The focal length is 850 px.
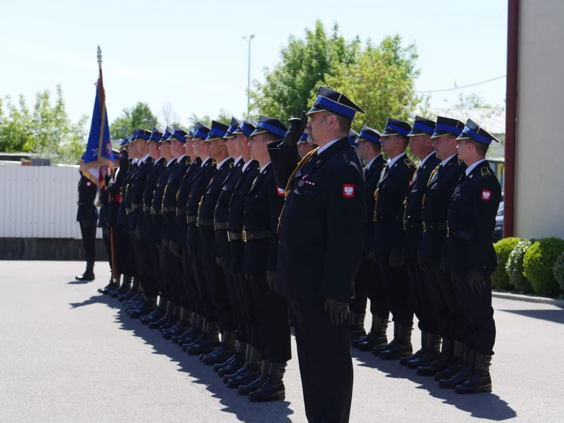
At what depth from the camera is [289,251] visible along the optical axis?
5086mm

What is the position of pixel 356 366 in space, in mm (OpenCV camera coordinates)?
(716, 1492, 8219)

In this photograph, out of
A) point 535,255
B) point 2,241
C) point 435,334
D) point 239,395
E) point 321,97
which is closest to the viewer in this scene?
point 321,97

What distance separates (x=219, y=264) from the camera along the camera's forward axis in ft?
25.9

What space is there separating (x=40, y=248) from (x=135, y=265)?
1017cm

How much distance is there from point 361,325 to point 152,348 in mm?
2351

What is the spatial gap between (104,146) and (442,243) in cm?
807

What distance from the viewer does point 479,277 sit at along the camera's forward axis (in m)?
6.98

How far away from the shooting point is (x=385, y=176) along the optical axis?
8797 mm

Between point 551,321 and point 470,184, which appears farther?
point 551,321

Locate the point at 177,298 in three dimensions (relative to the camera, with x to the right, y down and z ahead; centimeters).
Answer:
(-123, 103, 1005)

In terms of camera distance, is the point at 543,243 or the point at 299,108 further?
the point at 299,108

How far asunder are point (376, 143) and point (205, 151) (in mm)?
1868

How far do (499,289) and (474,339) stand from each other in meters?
7.87

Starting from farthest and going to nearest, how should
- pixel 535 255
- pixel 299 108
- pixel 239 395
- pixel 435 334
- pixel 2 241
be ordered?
pixel 299 108, pixel 2 241, pixel 535 255, pixel 435 334, pixel 239 395

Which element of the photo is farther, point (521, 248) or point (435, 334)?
point (521, 248)

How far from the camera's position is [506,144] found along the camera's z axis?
52.5 feet

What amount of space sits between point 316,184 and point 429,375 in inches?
133

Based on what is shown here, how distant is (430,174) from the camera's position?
8.07m

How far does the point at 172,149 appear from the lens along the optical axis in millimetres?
10047

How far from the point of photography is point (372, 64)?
36.3 metres

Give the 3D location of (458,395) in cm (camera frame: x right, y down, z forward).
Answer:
(144, 150, 696)

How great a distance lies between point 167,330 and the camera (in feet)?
32.3
